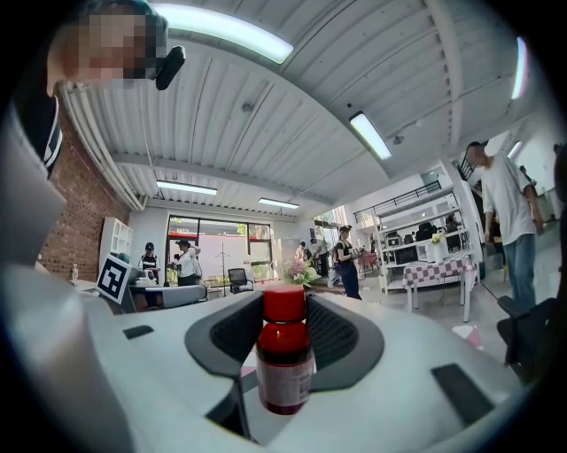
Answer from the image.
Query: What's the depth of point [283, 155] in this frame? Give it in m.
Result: 2.31 m
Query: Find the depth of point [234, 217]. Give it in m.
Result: 4.48 m
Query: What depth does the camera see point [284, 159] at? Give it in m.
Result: 2.43 m
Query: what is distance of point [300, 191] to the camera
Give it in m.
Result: 3.57 m
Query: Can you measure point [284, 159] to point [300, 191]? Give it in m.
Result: 1.28 m
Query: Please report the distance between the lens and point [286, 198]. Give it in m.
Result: 4.01 m
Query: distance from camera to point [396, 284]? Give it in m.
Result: 2.36 m
